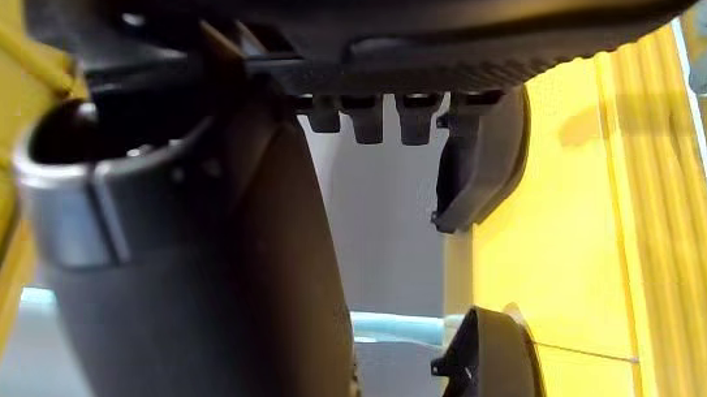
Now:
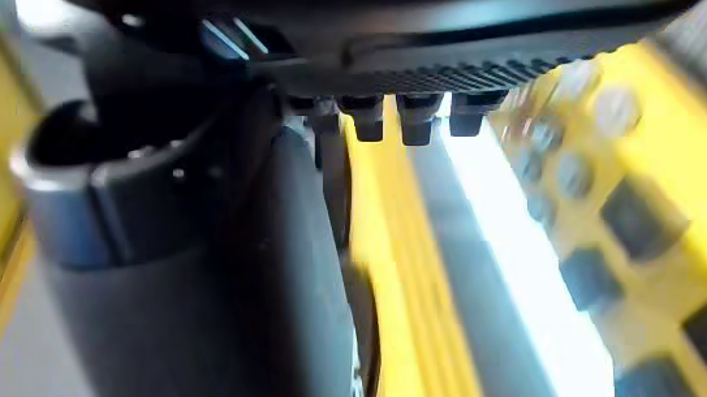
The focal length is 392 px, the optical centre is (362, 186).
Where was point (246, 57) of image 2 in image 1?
on the gripper
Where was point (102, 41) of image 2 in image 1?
on the gripper
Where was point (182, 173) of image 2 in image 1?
on the gripper
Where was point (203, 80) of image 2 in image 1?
on the gripper
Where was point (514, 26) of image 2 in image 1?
on the gripper
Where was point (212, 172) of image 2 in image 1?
on the gripper
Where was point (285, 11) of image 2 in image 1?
on the gripper
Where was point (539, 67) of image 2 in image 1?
on the gripper
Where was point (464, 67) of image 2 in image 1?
on the gripper
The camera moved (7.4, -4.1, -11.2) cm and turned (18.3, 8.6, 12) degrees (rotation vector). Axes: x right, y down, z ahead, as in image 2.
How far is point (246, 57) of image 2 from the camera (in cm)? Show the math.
Match in image 1: it moves with the camera, so can't triangulate
Depth by eye ≈ 5.7 cm
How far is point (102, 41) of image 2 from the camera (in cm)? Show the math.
Match in image 1: it moves with the camera, so can't triangulate
Depth by eye ≈ 5.1 cm
